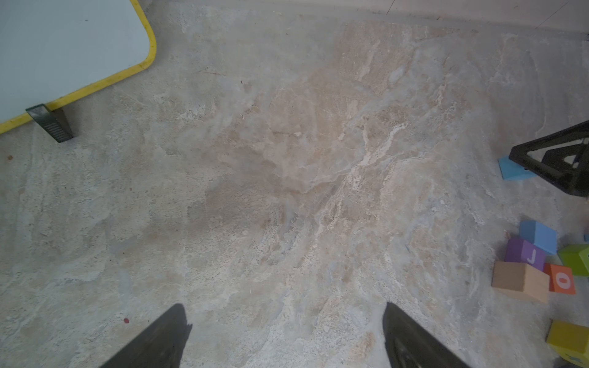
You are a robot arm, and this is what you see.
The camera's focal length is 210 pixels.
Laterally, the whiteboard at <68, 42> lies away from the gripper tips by 179 mm left.
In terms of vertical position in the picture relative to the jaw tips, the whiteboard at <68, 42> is further up.
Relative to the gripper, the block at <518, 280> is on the right.
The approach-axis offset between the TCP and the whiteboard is 142 mm.
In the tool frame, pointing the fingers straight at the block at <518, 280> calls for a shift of 239 mm right and 81 mm down.
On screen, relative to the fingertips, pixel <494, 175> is higher.
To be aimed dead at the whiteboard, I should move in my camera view up.
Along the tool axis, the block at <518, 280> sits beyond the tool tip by 88 mm.
